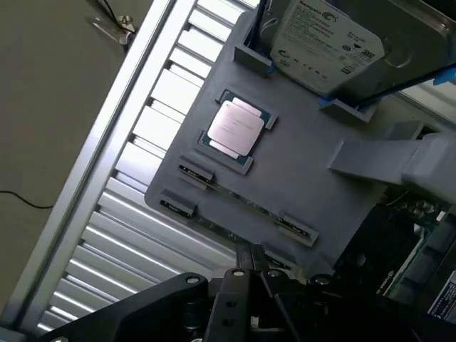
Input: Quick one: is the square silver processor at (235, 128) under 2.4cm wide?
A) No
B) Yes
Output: A) No
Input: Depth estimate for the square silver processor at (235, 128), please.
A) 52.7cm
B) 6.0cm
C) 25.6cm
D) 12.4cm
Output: C) 25.6cm
